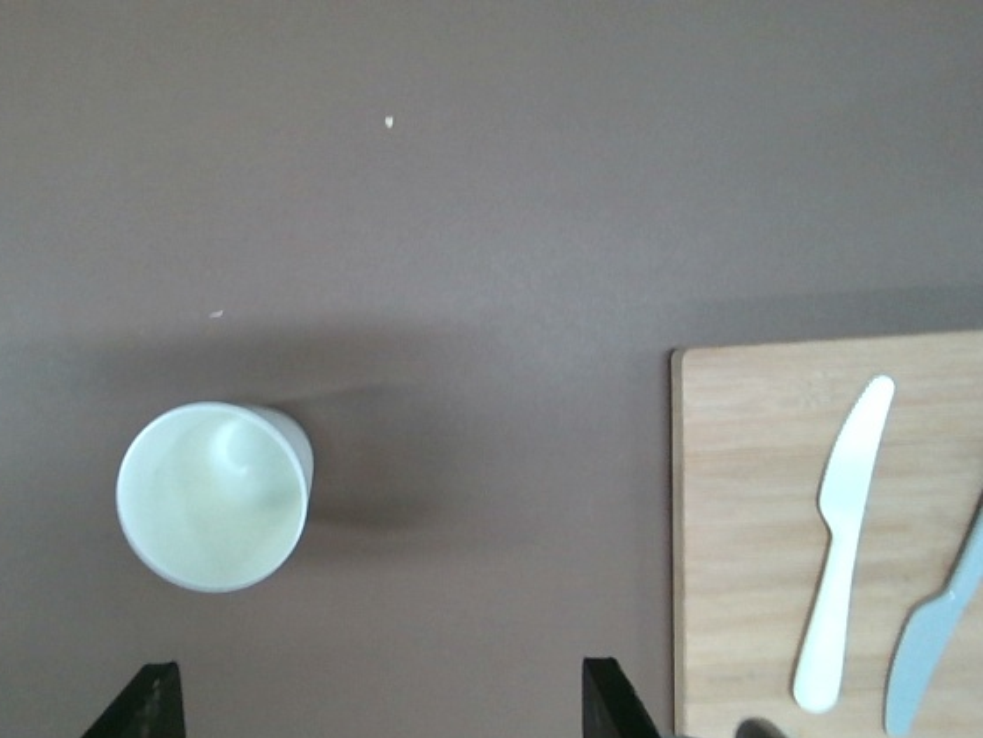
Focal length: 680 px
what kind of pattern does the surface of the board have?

it has a light wood grain with faint streaks running across it.

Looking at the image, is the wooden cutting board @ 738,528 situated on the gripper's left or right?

right

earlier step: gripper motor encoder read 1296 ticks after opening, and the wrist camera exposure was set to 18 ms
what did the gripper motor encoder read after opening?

it read 1296 ticks.

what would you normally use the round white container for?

holding drinks

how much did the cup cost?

can't tell from the photo

